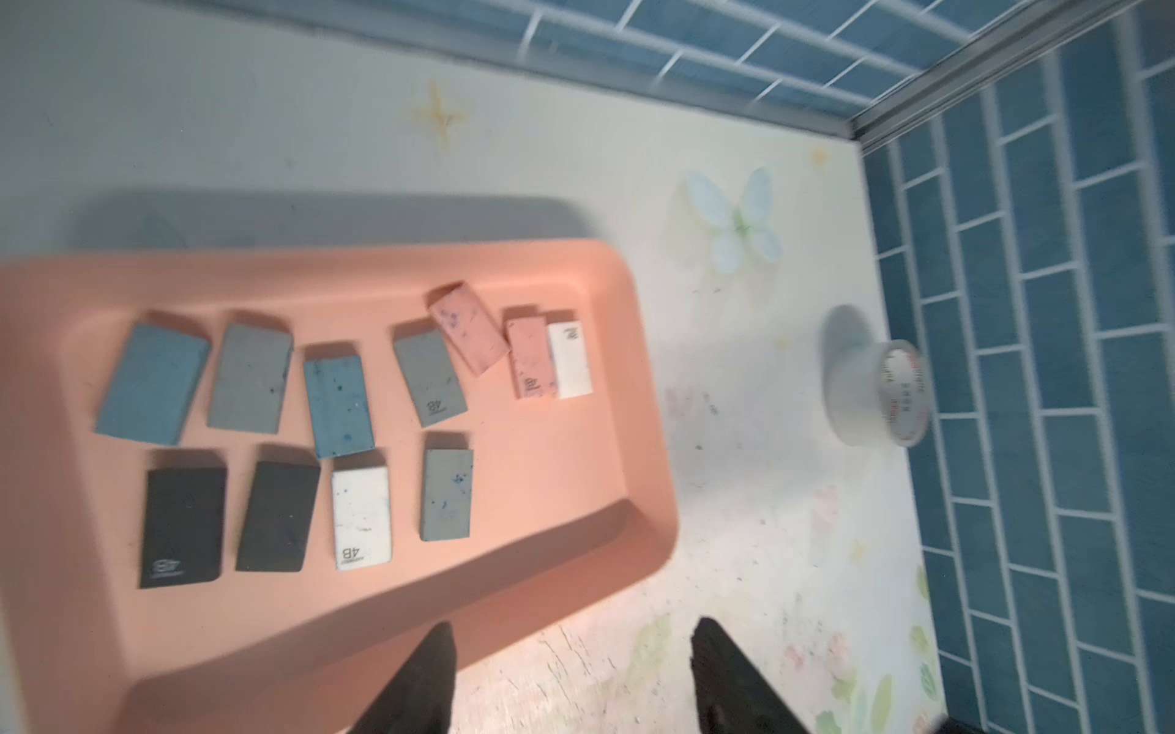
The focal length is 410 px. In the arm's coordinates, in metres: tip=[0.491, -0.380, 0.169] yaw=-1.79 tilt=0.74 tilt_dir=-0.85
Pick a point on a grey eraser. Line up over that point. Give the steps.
Grey eraser: pixel (447, 503)
Where the gripper would land: (448, 523)
Error right in the picture ~ -0.001 m
Error up in the picture ~ 0.010 m
Picture right, in the arm's axes = (cos(yaw), sin(yaw)) = (cos(-1.79), sin(-1.79)) = (-0.217, -0.976)
Picture up, in the arm's axes = (-sin(yaw), cos(yaw)) = (0.976, -0.217)
Move = error right * picture right + error up * picture up = -0.001 * (-0.217, -0.976) + 0.010 * (0.976, -0.217) = (0.010, -0.001) m
New position = tip + move = (0.491, -0.380) + (0.010, -0.001) = (0.501, -0.381) m
Distance to move = sqrt(0.010**2 + (-0.001)**2) = 0.010 m
Lined up before the move (within 0.02 m)? 0.010 < 0.02, so yes
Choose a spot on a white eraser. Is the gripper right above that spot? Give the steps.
White eraser: pixel (357, 485)
Where the gripper would land: (448, 523)
Error right in the picture ~ -0.043 m
Error up in the picture ~ 0.020 m
Picture right, in the arm's axes = (cos(yaw), sin(yaw)) = (cos(-1.79), sin(-1.79)) = (-0.217, -0.976)
Picture up, in the arm's axes = (-sin(yaw), cos(yaw)) = (0.976, -0.217)
Move = error right * picture right + error up * picture up = -0.043 * (-0.217, -0.976) + 0.020 * (0.976, -0.217) = (0.029, 0.038) m
New position = tip + move = (0.491, -0.380) + (0.029, 0.038) = (0.520, -0.342) m
Distance to move = sqrt(0.029**2 + 0.038**2) = 0.048 m
Lined up (within 0.02 m)? 0.048 >= 0.02, so no
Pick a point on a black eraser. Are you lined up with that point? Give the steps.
Black eraser: pixel (185, 493)
Where the gripper would land: (448, 523)
Error right in the picture ~ -0.107 m
Error up in the picture ~ 0.020 m
Picture right, in the arm's axes = (cos(yaw), sin(yaw)) = (cos(-1.79), sin(-1.79)) = (-0.217, -0.976)
Picture up, in the arm's axes = (-sin(yaw), cos(yaw)) = (0.976, -0.217)
Move = error right * picture right + error up * picture up = -0.107 * (-0.217, -0.976) + 0.020 * (0.976, -0.217) = (0.043, 0.100) m
New position = tip + move = (0.491, -0.380) + (0.043, 0.100) = (0.534, -0.280) m
Distance to move = sqrt(0.043**2 + 0.100**2) = 0.109 m
Lined up (within 0.02 m)? 0.109 >= 0.02, so no
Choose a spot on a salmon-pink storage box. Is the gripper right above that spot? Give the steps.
Salmon-pink storage box: pixel (251, 651)
Where the gripper would land: (448, 523)
Error right in the picture ~ -0.082 m
Error up in the picture ~ -0.047 m
Picture right, in the arm's axes = (cos(yaw), sin(yaw)) = (cos(-1.79), sin(-1.79)) = (-0.217, -0.976)
Picture up, in the arm's axes = (-sin(yaw), cos(yaw)) = (0.976, -0.217)
Move = error right * picture right + error up * picture up = -0.082 * (-0.217, -0.976) + (-0.047) * (0.976, -0.217) = (-0.028, 0.090) m
New position = tip + move = (0.491, -0.380) + (-0.028, 0.090) = (0.463, -0.290) m
Distance to move = sqrt((-0.028)**2 + 0.090**2) = 0.094 m
Lined up (within 0.02 m)? 0.094 >= 0.02, so no
